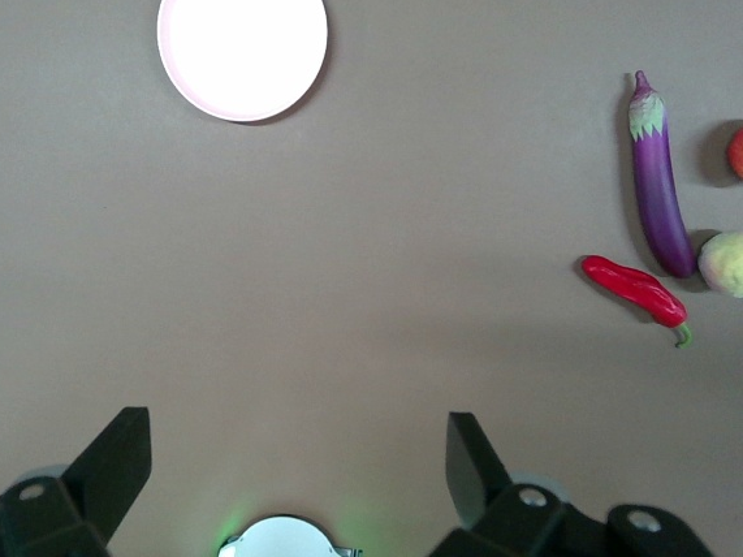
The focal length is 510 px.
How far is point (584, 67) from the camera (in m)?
0.594
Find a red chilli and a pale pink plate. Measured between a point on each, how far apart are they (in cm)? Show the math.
Red chilli: at (636, 286), depth ≈ 60.6 cm
Pale pink plate: at (241, 11), depth ≈ 59.4 cm
Offset in the image plane ≈ 57.8 cm
Depth offset = 60.6 - 59.4 = 1.2 cm
Distance = √(offset in the image plane² + depth offset²) = √(57.8² + 1.2²) = 57.8 cm
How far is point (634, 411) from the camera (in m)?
0.657
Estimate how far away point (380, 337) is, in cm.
65.8
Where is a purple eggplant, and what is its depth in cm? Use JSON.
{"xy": [662, 225], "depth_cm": 59.6}
